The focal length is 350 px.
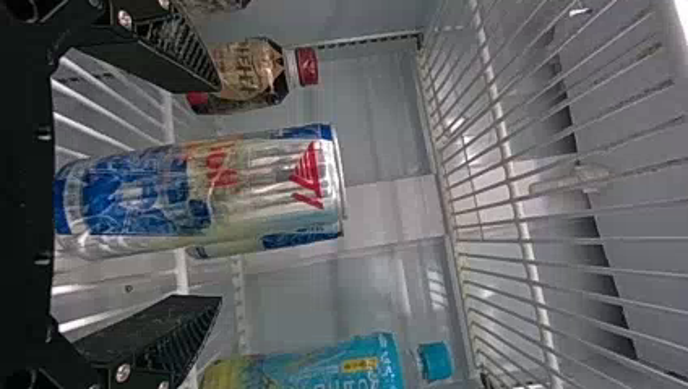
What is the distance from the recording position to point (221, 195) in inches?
6.21

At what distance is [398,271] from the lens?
47.2 centimetres

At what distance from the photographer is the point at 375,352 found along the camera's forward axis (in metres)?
0.286

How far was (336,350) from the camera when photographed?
29.3cm

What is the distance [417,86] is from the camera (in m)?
0.496

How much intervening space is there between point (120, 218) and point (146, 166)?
0.026 m

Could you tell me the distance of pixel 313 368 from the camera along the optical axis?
0.920ft

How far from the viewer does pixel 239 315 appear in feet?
1.407

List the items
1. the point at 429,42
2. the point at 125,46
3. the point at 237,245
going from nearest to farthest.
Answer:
1. the point at 125,46
2. the point at 237,245
3. the point at 429,42

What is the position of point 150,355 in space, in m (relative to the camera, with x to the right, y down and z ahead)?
(-0.066, 0.054, 0.115)

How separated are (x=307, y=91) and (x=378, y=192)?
176 mm

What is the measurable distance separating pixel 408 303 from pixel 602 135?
323 mm

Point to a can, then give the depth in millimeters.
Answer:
[195,195], 157 millimeters

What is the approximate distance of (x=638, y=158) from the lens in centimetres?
39.0

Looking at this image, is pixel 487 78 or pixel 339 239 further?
pixel 339 239

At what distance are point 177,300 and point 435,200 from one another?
1.181 ft

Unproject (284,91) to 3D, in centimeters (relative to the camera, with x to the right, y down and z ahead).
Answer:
(-6.3, -9.9, 34.5)

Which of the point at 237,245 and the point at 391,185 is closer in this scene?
the point at 237,245
